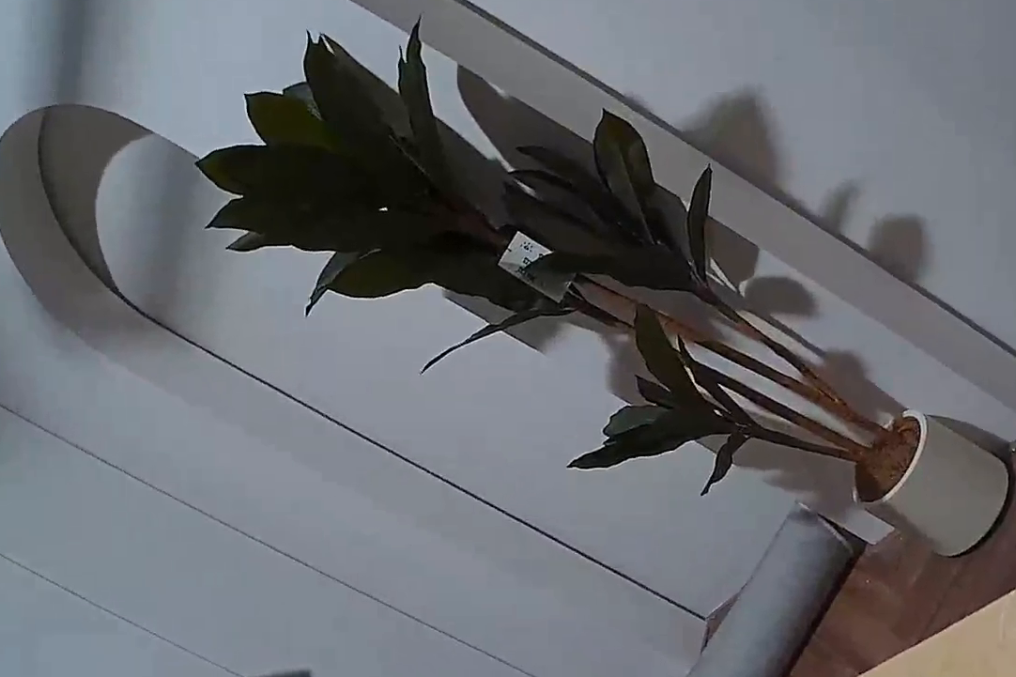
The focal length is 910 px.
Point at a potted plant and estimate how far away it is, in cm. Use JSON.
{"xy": [351, 175], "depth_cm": 145.4}
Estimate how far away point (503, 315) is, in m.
1.893
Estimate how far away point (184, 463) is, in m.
2.564
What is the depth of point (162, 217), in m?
2.222
